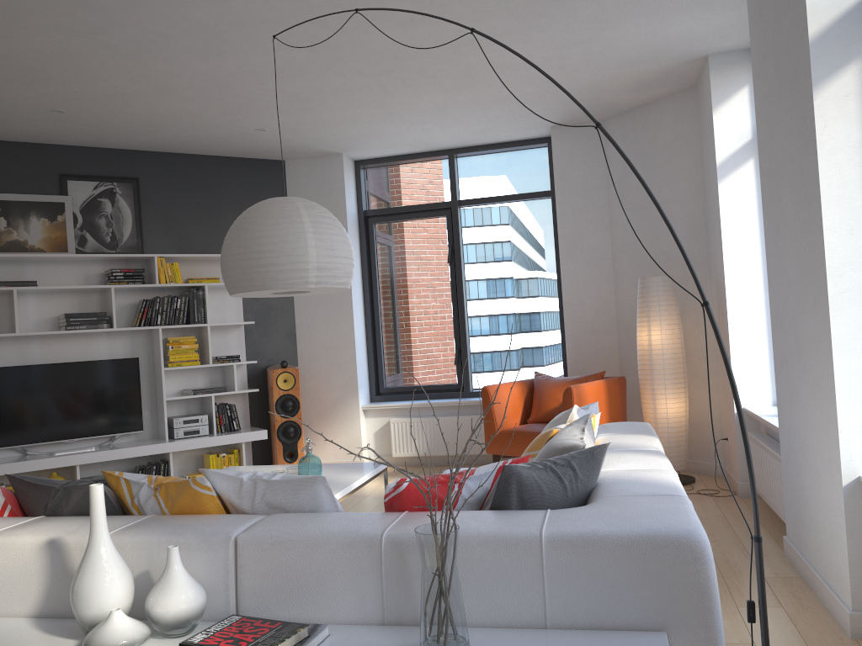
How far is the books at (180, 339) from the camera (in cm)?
646.5
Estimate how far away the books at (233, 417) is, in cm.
658.9
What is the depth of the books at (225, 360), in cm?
658.4
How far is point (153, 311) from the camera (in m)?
6.240
